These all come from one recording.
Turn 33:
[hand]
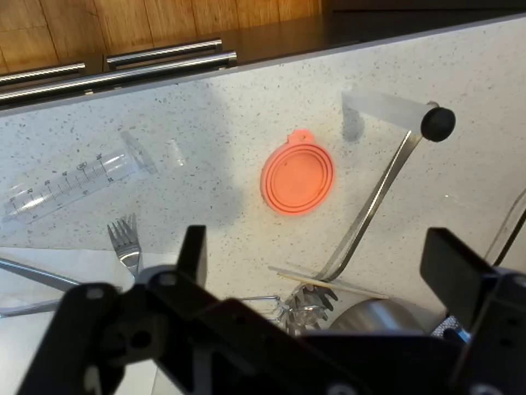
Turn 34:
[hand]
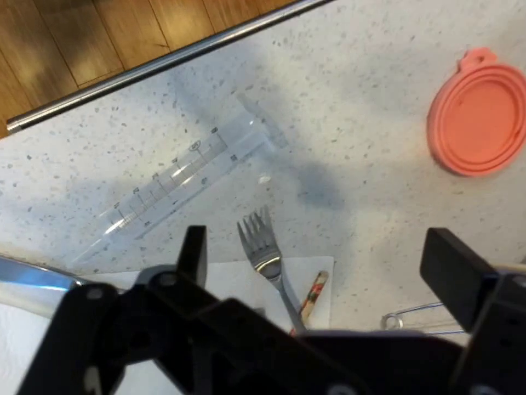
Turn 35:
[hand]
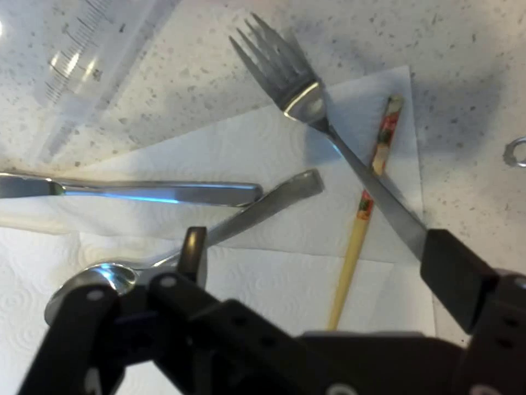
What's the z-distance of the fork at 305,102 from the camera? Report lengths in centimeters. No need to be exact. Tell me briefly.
Somewhere near 23 cm.
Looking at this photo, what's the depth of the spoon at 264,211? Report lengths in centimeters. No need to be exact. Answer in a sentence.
I'd say 26 cm.
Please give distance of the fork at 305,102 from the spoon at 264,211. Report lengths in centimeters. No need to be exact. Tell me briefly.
About 7 cm, straight-line.
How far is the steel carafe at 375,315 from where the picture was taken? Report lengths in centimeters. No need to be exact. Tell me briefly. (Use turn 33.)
Around 60 cm.
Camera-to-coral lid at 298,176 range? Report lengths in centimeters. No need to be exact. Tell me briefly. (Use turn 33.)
Estimated at 48 cm.
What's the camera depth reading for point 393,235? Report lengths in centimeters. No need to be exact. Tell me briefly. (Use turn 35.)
Close to 28 cm.
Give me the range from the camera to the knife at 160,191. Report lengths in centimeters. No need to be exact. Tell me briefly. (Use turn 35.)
25 cm from the camera.
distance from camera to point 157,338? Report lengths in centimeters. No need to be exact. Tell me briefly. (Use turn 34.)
11 cm from the camera.
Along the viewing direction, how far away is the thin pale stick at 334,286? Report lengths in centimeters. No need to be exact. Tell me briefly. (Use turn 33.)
About 55 cm from the camera.
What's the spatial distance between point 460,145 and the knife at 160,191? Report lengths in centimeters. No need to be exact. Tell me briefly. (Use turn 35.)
About 19 cm.
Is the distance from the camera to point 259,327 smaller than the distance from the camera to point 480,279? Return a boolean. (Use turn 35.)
True
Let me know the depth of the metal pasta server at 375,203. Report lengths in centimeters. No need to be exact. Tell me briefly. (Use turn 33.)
About 54 cm.
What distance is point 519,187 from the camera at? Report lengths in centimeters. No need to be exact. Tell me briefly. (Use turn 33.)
Close to 62 cm.
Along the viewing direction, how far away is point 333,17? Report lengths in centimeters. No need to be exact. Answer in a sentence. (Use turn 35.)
That's 21 cm.
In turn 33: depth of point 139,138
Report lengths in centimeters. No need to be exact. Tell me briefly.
Roughly 40 cm from the viewpoint.
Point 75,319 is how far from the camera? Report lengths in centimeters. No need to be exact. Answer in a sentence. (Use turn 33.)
The depth is 9 cm.
